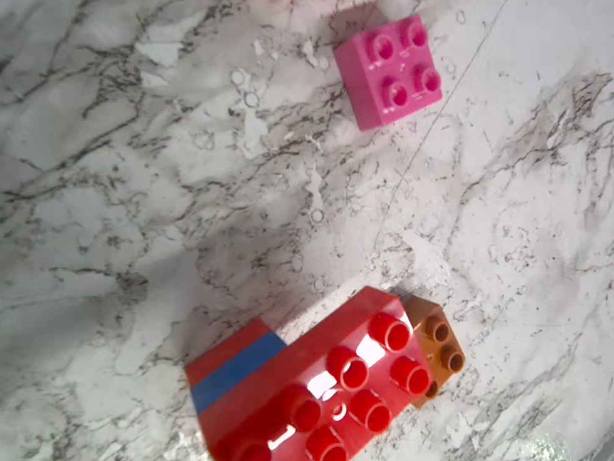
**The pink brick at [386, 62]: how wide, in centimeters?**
Around 3.5 centimeters

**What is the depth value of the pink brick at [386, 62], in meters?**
Around 0.149 meters

